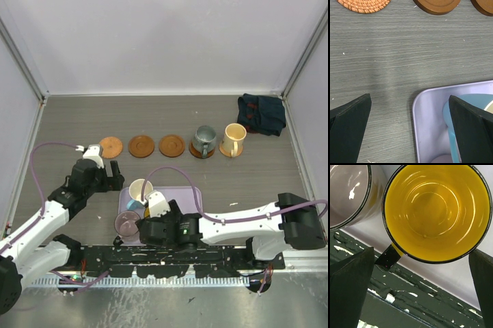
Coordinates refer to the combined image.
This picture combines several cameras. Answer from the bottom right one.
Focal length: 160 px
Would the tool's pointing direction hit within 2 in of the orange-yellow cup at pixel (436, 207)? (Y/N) Y
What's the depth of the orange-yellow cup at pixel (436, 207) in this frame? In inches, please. about 6.6 in
